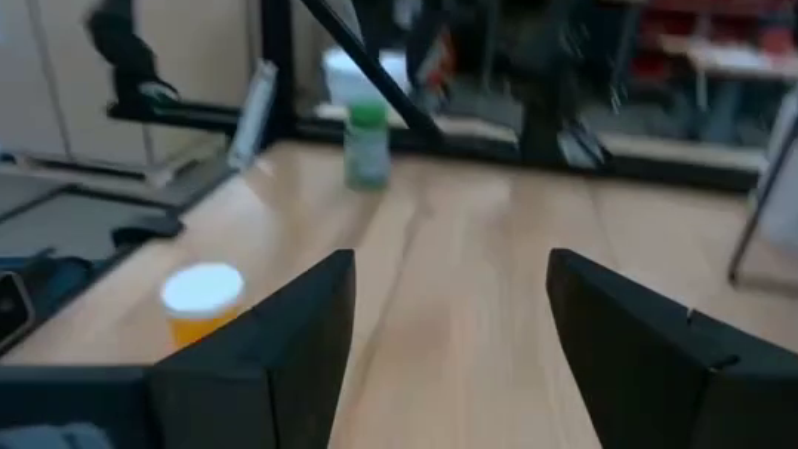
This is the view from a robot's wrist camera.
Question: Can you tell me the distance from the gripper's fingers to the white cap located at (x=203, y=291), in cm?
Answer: 21.4 cm

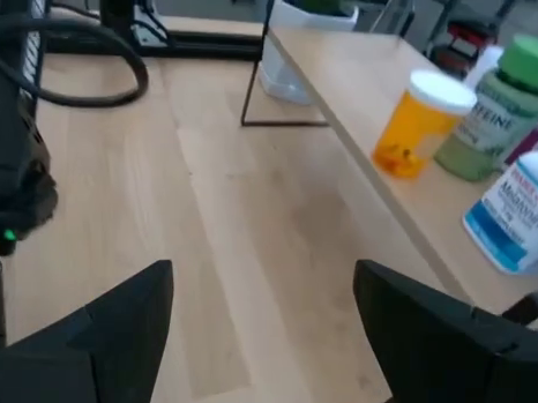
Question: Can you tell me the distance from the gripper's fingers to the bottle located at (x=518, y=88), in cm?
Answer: 24.9 cm

